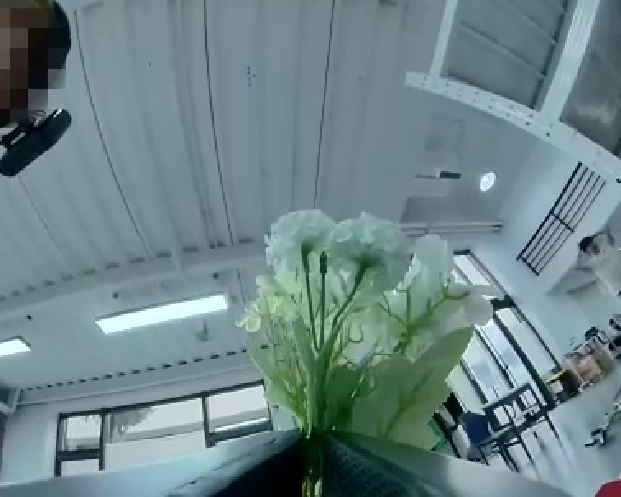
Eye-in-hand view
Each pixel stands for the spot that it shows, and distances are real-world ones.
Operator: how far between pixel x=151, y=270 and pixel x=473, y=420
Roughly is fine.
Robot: Approximately 3.7 metres
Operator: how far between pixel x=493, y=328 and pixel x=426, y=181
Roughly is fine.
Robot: Approximately 3.2 metres
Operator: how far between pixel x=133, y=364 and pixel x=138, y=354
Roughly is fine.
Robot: Approximately 0.3 metres
